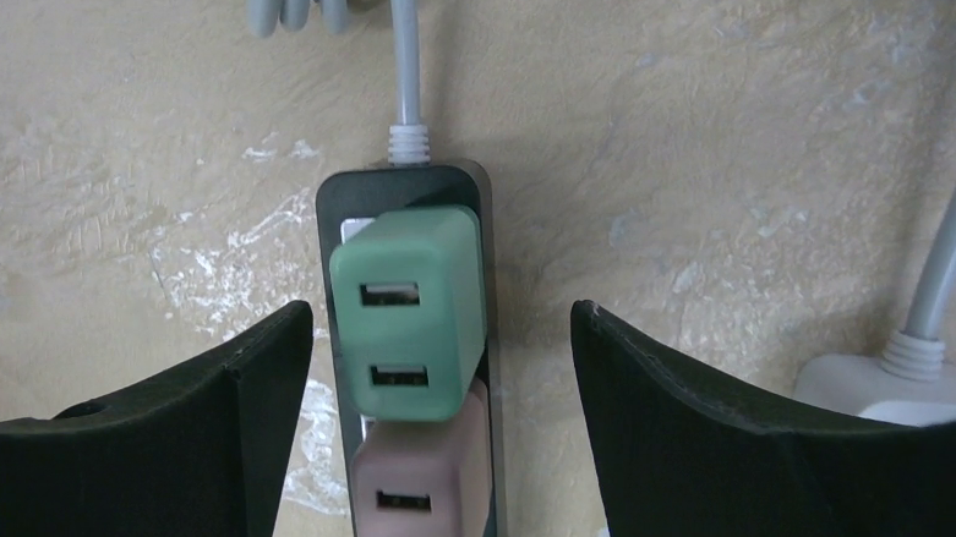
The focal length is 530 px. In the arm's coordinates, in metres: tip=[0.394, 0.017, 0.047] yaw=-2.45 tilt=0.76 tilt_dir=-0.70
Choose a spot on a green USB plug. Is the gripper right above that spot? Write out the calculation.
Green USB plug: pixel (405, 269)
Going straight down, the gripper lands at: (441, 311)
Gap right in the picture ~ 0.000 m
Gap up in the picture ~ 0.018 m
Picture right, in the arm's axes = (cos(yaw), sin(yaw)) = (cos(-2.45), sin(-2.45)) = (-0.770, -0.638)
Picture up, in the arm's axes = (-sin(yaw), cos(yaw)) = (0.638, -0.770)
Move = gap right * picture right + gap up * picture up = 0.000 * (-0.770, -0.638) + 0.018 * (0.638, -0.770) = (0.011, -0.014) m
New position = tip + move = (0.394, 0.017) + (0.011, -0.014) = (0.405, 0.003) m
Length of the move = sqrt(0.011**2 + (-0.014)**2) = 0.018 m
Lined up (within 0.02 m)? 0.018 < 0.02, so yes
